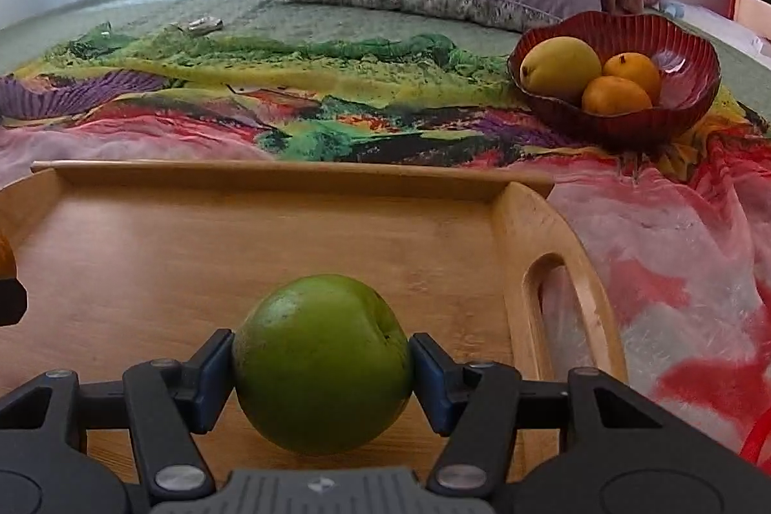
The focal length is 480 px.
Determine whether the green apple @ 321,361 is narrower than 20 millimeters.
No.
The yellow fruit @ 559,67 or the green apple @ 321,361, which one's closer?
The green apple.
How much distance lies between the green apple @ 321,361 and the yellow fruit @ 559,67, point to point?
Roughly 387 millimeters.
